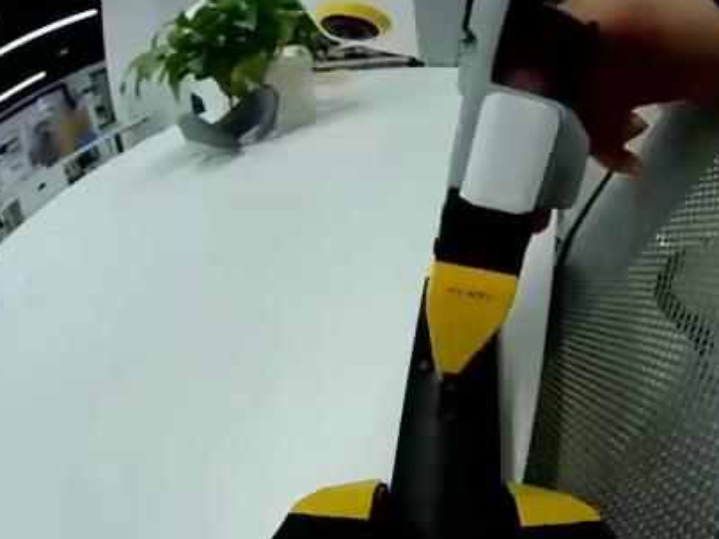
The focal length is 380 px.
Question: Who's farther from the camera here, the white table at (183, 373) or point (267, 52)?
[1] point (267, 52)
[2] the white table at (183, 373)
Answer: 1

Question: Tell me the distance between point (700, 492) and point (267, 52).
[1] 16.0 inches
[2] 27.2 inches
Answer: 2

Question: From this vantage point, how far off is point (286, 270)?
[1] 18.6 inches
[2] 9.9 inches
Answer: 2

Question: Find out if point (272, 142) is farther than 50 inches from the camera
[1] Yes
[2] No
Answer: 2

